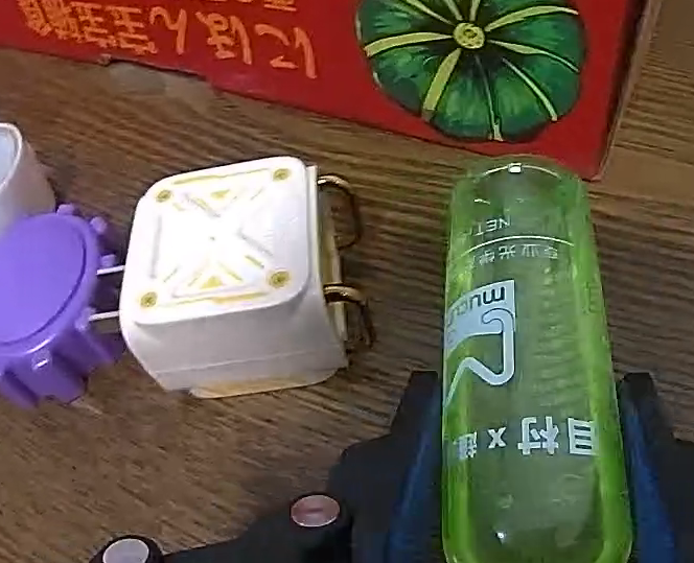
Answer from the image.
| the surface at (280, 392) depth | 0.141 m. |
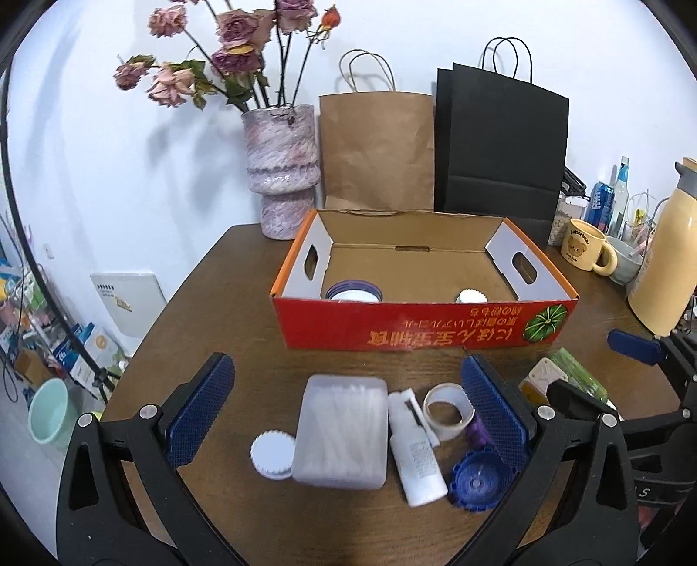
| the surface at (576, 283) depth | 0.348 m. |
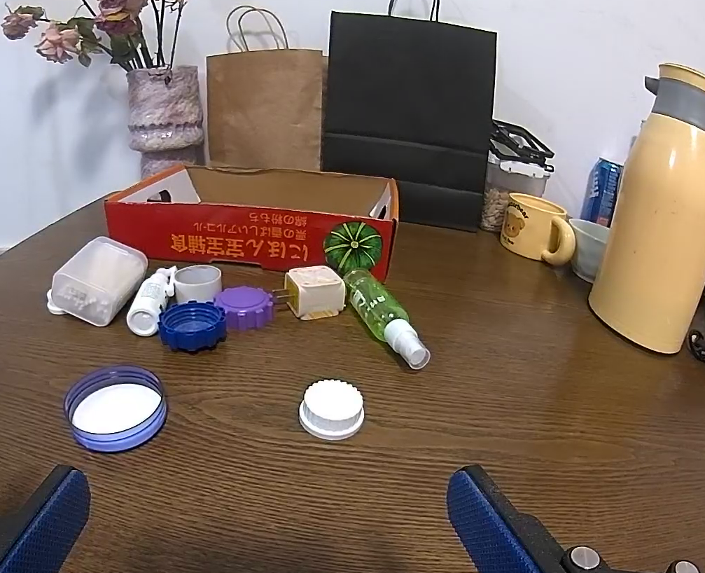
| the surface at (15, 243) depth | 0.841 m. |
